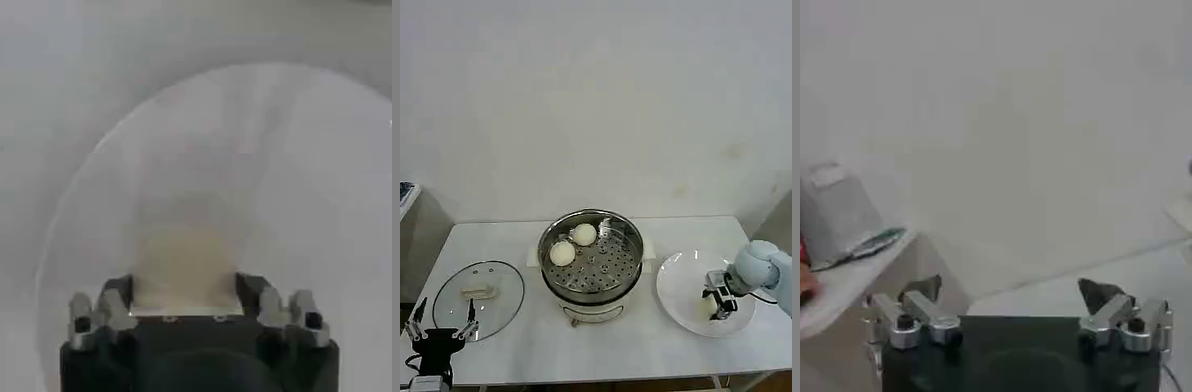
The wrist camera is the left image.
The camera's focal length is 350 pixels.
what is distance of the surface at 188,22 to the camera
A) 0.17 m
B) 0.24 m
B) 0.24 m
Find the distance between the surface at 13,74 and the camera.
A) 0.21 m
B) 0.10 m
A) 0.21 m
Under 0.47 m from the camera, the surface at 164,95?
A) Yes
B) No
A) Yes
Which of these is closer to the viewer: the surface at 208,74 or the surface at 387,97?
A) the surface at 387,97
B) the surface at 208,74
B) the surface at 208,74
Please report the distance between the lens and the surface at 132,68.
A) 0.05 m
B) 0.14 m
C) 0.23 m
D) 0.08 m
C) 0.23 m
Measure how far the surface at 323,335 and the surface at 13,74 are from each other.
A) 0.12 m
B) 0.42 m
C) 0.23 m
C) 0.23 m
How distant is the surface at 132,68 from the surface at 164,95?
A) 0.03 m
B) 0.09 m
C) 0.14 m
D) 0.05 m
A) 0.03 m
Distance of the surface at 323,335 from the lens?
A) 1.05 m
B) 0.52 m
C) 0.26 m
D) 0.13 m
D) 0.13 m
